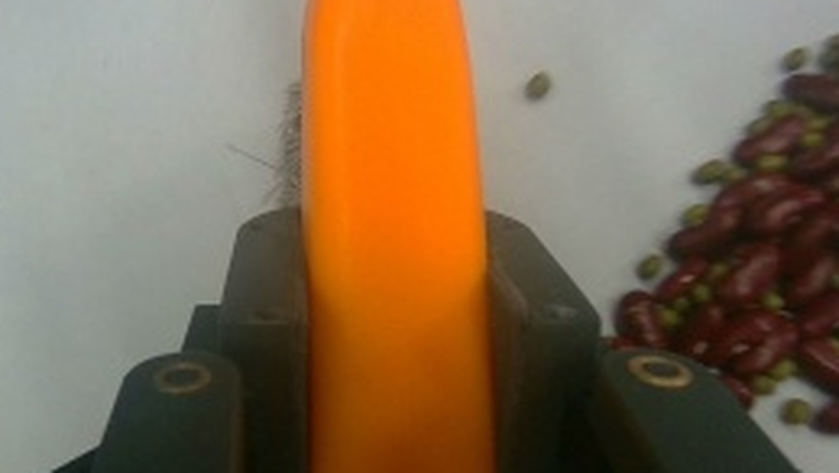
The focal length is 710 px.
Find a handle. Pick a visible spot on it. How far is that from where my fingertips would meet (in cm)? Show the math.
Where the fingertips would meet: at (381, 316), depth ≈ 11.2 cm
Handle: at (393, 208), depth ≈ 7.2 cm
Ahead = object depth − fingertip depth = 7.2 − 11.2 = -4.0 cm
Right of the fingertips ≈ -0.2 cm
Down from the fingertips ≈ -1.3 cm
Total distance = √(ahead² + right² + down²) = √((-4.0)² + (-0.2)² + (-1.3)²) = 4.2 cm
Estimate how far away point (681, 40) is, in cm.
16.4
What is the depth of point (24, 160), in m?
0.186
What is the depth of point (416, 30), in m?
0.076
